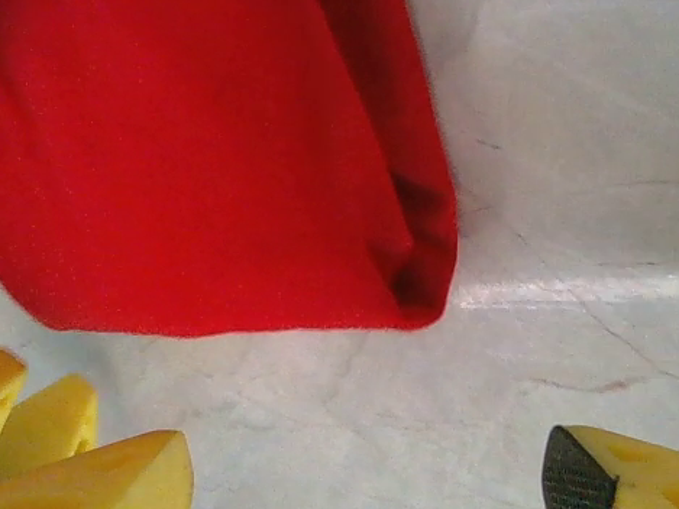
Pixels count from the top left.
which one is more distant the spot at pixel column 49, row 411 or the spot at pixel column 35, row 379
spot at pixel column 35, row 379

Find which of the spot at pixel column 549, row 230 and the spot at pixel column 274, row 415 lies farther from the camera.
spot at pixel column 274, row 415

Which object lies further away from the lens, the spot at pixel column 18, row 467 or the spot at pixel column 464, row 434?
spot at pixel column 18, row 467

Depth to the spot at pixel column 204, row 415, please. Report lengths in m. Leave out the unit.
0.241

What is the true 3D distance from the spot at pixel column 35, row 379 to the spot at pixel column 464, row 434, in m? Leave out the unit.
0.282

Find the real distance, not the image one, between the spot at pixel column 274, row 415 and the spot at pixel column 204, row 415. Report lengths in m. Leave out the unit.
0.046

